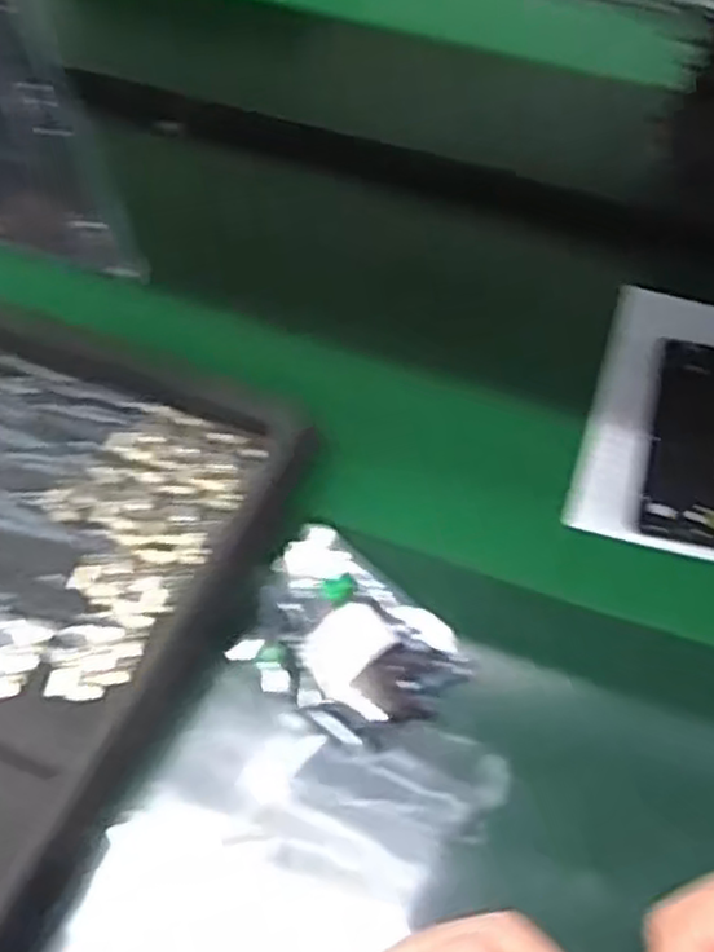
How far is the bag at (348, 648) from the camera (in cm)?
48.8
